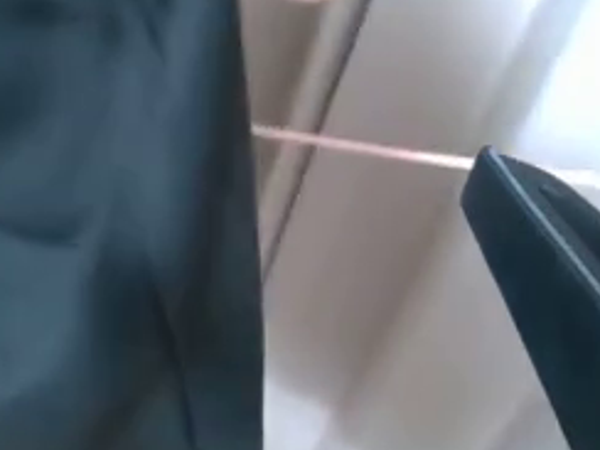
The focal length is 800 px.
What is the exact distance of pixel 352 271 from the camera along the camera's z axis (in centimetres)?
97.9

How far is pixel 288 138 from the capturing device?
944 millimetres

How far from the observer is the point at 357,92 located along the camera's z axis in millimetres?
860

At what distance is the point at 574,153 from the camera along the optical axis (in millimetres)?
730

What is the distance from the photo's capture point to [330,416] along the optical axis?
1.085 m

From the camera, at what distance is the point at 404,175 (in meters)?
0.875

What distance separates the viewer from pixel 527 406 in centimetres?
88.4

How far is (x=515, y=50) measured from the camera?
73.3 centimetres

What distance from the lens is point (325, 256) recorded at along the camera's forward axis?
39.12 inches
